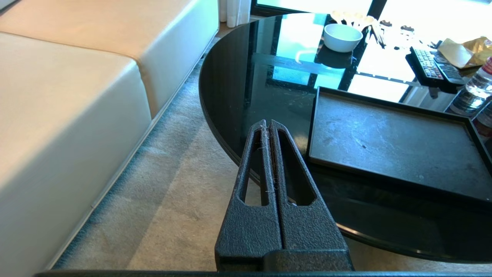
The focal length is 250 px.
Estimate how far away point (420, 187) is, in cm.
44.7
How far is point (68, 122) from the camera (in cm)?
55.9
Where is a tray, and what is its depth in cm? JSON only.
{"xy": [405, 144], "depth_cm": 52.8}
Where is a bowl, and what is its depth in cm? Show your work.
Location: (342, 35)
Edge pixels: (324, 38), (361, 38)
Span in pixels = 361 − 324 = 37 px
Actual span ≈ 12.5 cm
Depth = focal length × actual span ÷ span in pixels = 250 × 12.5 ÷ 37 = 84.5 cm
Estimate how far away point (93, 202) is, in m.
0.71
